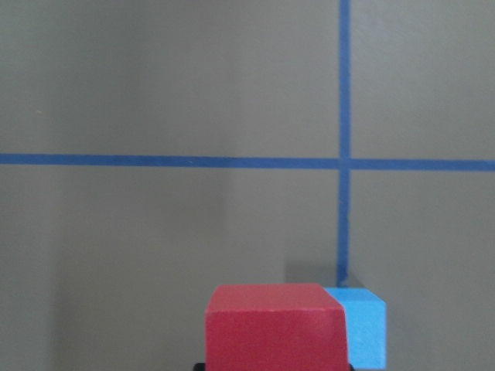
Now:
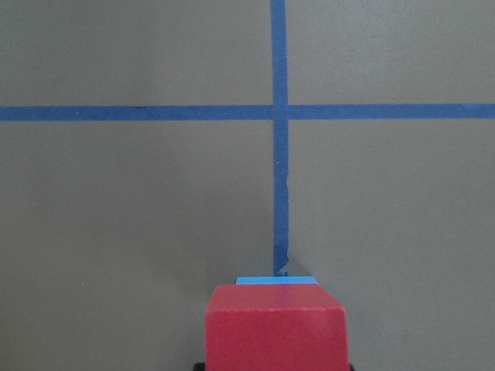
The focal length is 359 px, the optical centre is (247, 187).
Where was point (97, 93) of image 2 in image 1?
[207, 146]
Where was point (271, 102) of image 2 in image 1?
[338, 156]
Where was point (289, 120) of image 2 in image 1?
[351, 170]
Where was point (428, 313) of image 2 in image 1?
[455, 321]
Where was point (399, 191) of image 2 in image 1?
[435, 227]
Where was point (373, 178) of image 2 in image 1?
[415, 217]
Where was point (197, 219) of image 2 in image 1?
[279, 242]
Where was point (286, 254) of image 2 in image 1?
[346, 271]
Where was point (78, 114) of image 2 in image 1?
[193, 160]
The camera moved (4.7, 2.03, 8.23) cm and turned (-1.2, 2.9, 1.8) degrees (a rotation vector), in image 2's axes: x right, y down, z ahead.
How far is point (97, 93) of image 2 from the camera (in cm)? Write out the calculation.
Match in image 1: (207, 146)
Lens distortion: small
With the camera's turn undone = (207, 146) rotated by (1.2, -2.9, -1.8) degrees = (187, 140)
Parallax in x = 187 − 97 = 90 px
Pixels from centre = 187 − 247 = -60 px
Depth = (focal length × move right − pixels from centre × move ahead) ÷ parallax = (359 × 4.7 − (-60) × 8.23) ÷ 90 = (1687.3 − (-493.8)) ÷ 90 = 2181.1 ÷ 90 = 24.2 cm
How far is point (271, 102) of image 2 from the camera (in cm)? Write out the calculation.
Match in image 1: (338, 156)
Lens distortion: small
With the camera's turn undone = (338, 156) rotated by (1.2, -2.9, -1.8) degrees = (318, 146)
Parallax in x = 318 − 271 = 47 px
Pixels from centre = 318 − 247 = 71 px
Depth = (focal length × move right − pixels from centre × move ahead) ÷ parallax = (359 × 4.7 − 71 × 8.23) ÷ 47 = (1687.3 − 584.33) ÷ 47 = 1102.97 ÷ 47 = 23.5 cm
